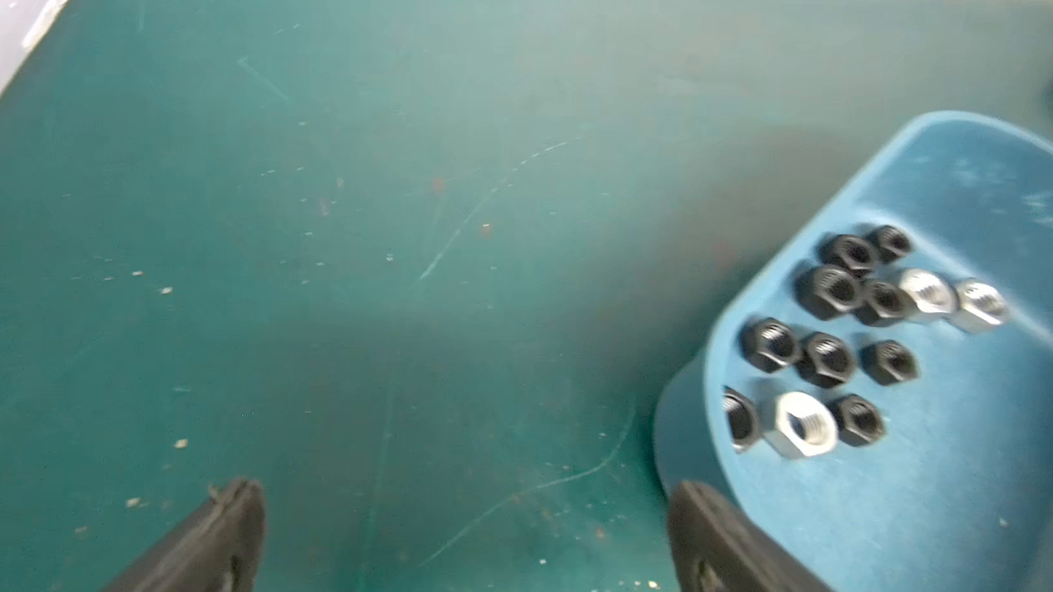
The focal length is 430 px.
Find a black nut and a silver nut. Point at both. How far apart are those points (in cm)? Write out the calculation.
Black nut: pixel (826, 366), depth ≈ 18.9 cm
Silver nut: pixel (800, 433), depth ≈ 17.7 cm
Offset in the image plane ≈ 3.1 cm
Depth offset = 18.9 − 17.7 = 1.2 cm
Straight-line distance = √(offset in the image plane² + depth offset²) = √(3.1² + 1.2²) = 3.3 cm
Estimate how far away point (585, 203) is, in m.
0.235
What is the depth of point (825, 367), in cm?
18.9
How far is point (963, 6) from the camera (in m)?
0.372
